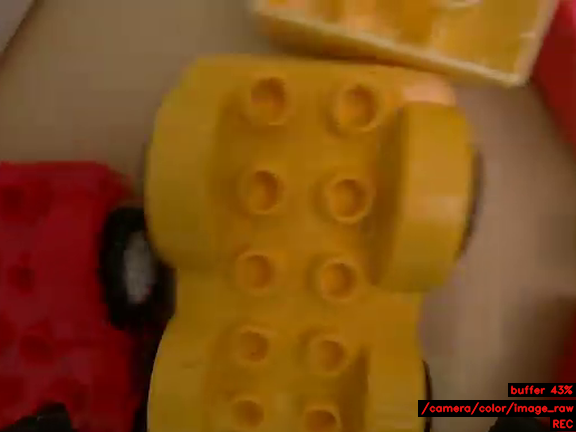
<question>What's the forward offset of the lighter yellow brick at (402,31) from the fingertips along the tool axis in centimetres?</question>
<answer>Approx. 1.8 cm.</answer>
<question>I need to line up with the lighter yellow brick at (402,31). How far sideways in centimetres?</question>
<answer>Right: 2.1 cm.</answer>
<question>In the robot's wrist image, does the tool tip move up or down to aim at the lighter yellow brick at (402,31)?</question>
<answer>Up.</answer>
